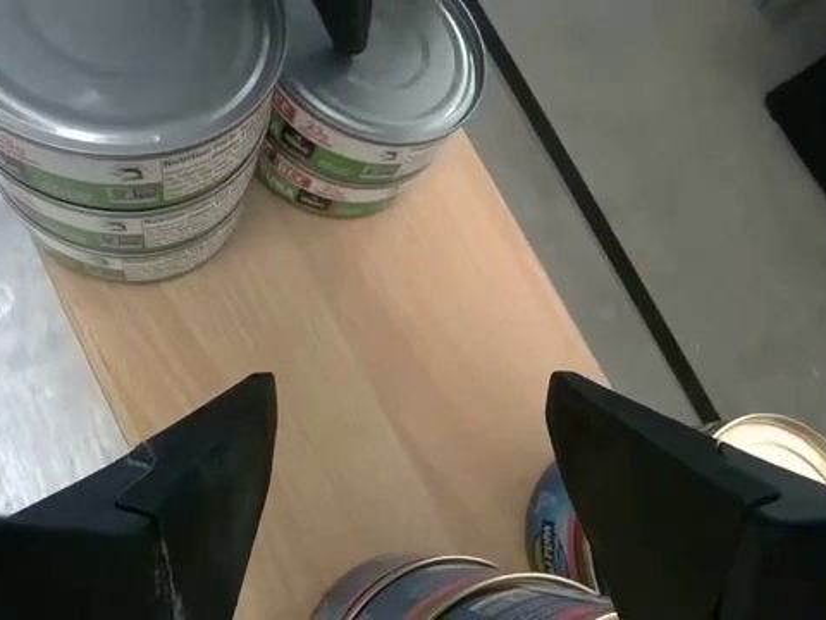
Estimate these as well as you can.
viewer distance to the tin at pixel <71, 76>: 13 cm.
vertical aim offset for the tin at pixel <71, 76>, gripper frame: 6 cm up.
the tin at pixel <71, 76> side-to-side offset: 8 cm to the left.
